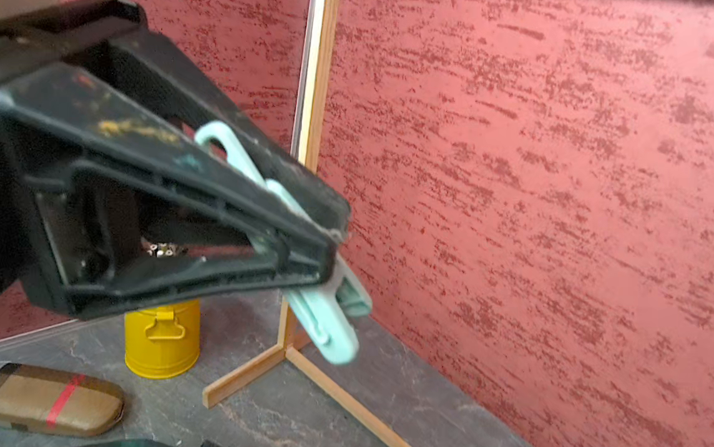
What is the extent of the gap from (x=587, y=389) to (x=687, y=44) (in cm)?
37.5

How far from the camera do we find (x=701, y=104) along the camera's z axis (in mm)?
403

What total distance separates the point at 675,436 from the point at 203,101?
22.91 inches

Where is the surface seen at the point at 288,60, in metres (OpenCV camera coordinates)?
(-0.117, -0.260, 0.754)

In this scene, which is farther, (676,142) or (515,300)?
(515,300)

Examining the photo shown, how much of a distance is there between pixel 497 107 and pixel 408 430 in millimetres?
417

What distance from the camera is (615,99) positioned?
1.495ft

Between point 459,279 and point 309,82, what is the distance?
0.343 metres

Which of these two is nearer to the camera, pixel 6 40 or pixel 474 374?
pixel 6 40

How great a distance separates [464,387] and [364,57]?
20.65 inches

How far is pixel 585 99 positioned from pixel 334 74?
427mm

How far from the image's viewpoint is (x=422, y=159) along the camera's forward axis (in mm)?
649

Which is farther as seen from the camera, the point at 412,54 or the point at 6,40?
the point at 412,54

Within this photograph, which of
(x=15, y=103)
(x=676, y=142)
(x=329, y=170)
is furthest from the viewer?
(x=329, y=170)

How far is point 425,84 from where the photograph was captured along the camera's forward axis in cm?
62.9

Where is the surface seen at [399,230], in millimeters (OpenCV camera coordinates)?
(72, 12, 706)

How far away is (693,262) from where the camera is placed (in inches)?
16.56

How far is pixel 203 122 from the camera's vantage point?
4.97 inches

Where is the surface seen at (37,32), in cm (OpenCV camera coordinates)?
(-8.4, -4.7, 11.7)

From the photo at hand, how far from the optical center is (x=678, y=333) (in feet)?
1.435

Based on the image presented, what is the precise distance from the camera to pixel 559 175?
0.507m

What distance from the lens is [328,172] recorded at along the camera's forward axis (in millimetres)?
813

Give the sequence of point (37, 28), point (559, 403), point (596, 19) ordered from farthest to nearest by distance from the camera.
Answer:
point (559, 403), point (596, 19), point (37, 28)
